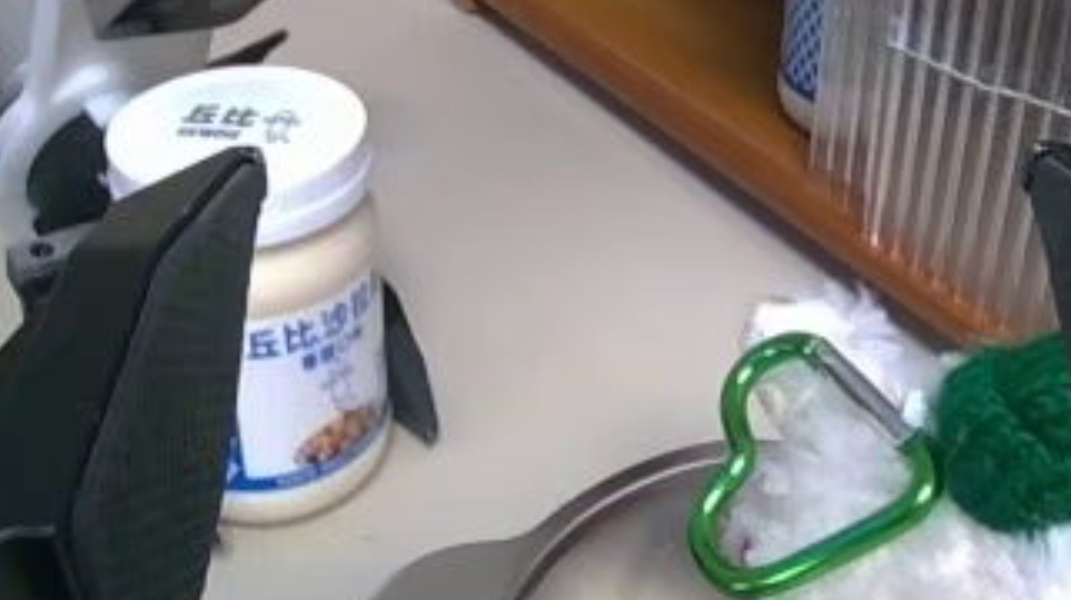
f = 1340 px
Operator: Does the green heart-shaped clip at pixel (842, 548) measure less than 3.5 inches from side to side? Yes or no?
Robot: Yes
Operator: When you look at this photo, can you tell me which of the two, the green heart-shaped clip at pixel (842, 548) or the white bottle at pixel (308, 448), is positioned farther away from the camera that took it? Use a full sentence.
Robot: For the green heart-shaped clip at pixel (842, 548) versus the white bottle at pixel (308, 448), the deeper object is the white bottle.
